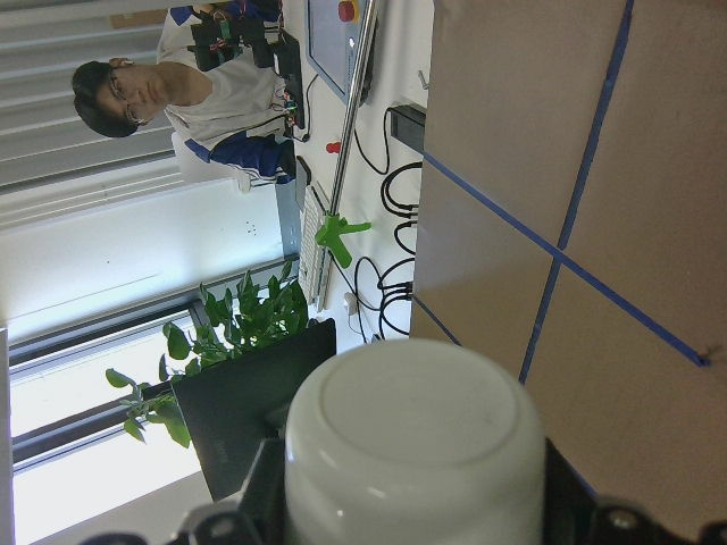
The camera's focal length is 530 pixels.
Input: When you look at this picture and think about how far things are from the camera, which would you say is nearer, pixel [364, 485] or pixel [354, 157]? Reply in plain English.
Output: Closer: pixel [364, 485]
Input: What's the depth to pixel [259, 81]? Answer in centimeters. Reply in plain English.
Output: The camera is 144.6 centimeters from pixel [259, 81].
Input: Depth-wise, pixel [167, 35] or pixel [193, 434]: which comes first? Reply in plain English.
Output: It's pixel [193, 434].
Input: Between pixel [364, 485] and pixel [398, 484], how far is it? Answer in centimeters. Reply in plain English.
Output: I'd say 0.7 centimeters.
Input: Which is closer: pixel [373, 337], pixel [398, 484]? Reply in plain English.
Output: It looks like pixel [398, 484] is nearer.
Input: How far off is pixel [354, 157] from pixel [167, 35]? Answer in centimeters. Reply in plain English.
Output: Best guess: 74.5 centimeters.
